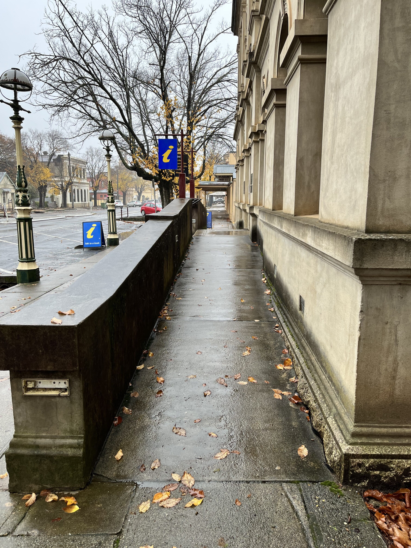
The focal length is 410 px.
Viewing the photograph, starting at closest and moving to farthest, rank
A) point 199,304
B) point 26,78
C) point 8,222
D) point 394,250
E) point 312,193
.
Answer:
point 394,250, point 312,193, point 199,304, point 26,78, point 8,222

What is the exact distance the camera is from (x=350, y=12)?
290 centimetres

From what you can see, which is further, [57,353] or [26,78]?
[26,78]

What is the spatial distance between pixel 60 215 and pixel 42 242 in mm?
32770

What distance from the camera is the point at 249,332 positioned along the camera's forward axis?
5359 millimetres

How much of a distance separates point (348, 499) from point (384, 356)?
917 mm

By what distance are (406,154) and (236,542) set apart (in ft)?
8.06

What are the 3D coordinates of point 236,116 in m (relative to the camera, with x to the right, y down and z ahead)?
(2.04, -10.50, 27.20)

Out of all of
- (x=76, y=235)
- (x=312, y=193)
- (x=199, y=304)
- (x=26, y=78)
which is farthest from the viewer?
(x=76, y=235)

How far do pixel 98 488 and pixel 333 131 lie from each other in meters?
3.20

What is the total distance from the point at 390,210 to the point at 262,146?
998 cm

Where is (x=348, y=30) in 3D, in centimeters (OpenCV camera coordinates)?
(103, -176, 296)

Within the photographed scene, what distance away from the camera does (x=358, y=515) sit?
2.42m

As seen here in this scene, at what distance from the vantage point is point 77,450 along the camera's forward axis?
2.71 meters

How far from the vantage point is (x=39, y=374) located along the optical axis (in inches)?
106

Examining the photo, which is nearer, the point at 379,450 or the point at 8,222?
the point at 379,450

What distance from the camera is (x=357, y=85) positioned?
2.75 m

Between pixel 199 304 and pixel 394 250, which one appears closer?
pixel 394 250

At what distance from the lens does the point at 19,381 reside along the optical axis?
8.88ft

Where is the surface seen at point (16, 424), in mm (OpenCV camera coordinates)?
(-1284, 1024, 2777)

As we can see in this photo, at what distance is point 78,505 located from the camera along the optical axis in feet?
8.42

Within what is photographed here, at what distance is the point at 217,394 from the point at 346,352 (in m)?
1.46

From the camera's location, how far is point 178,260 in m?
8.97
